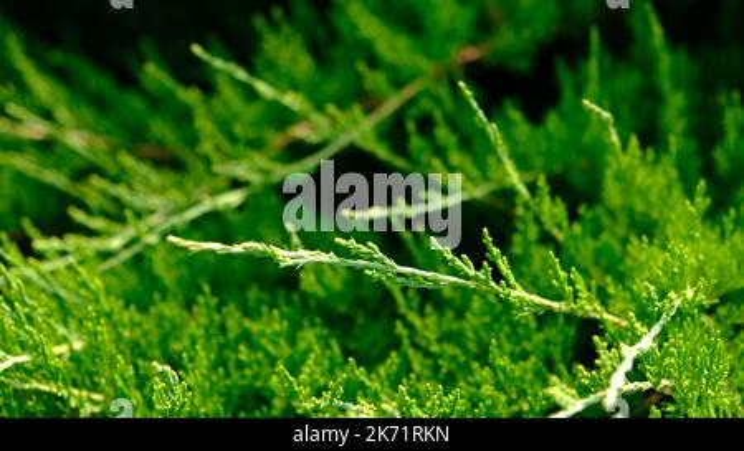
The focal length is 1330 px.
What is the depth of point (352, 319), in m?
0.547
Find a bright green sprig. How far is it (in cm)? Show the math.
Pixel: (407, 275)
Endpoints: (169, 238), (625, 324)
Size in pixels = √((625 - 169)² + (324 - 238)²) = 464 px
True size ≈ 15.0 cm
Depth = focal length · true size / size in pixels = 1330 · 15.0 / 464 = 43.0 cm
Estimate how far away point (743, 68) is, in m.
0.614
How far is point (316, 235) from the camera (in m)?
0.557
